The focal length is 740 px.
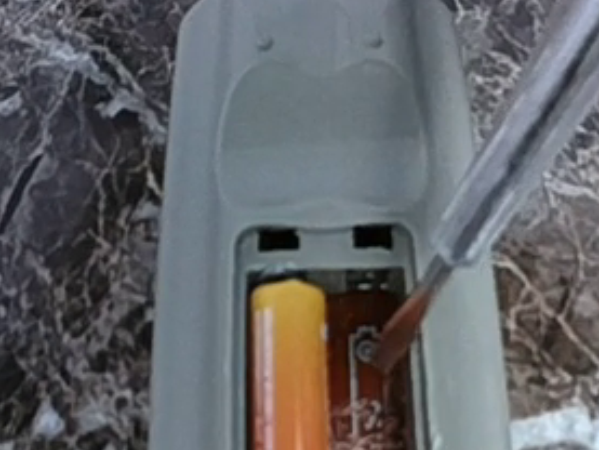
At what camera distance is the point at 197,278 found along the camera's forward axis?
0.322 ft

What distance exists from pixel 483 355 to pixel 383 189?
2.6 centimetres

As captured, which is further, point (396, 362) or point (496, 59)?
point (496, 59)

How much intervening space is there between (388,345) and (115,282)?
0.051 m

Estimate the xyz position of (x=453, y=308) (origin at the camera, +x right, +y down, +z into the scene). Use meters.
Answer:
(0.020, 0.011, 0.095)

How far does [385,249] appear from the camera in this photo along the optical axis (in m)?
0.099

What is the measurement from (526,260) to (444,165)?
2.9 cm

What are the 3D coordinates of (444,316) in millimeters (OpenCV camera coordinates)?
(19, 12, 94)

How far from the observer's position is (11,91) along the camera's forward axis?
142 mm

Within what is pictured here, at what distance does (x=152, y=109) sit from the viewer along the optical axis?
13.8 cm

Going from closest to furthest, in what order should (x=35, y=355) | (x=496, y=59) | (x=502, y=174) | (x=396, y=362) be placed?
(x=502, y=174)
(x=396, y=362)
(x=35, y=355)
(x=496, y=59)

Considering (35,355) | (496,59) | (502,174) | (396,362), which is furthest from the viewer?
(496,59)

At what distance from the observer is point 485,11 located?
0.485ft

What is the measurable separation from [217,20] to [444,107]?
0.130 ft

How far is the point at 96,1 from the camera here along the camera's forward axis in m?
0.152

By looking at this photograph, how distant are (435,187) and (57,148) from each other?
7.3 cm

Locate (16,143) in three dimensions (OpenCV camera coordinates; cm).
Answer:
(-5.4, -1.6, 13.6)

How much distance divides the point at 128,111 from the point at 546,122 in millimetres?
91

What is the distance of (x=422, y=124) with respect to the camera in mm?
106

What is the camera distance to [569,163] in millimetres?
130

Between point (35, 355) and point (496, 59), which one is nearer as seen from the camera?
point (35, 355)

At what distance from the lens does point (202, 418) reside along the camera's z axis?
0.090m

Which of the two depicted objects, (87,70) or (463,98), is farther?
(87,70)
